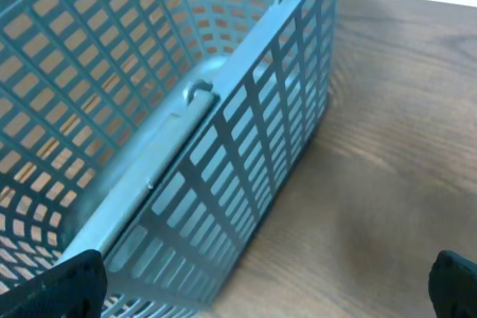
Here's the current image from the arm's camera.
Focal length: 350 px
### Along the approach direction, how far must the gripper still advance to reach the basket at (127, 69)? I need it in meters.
About 0.382 m along the axis.

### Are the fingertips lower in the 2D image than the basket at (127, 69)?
Yes.

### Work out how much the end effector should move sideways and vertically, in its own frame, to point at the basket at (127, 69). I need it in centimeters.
It's 18.3 cm left and 3.4 cm down.

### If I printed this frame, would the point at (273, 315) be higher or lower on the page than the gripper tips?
The point at (273, 315) is lower in the frame.

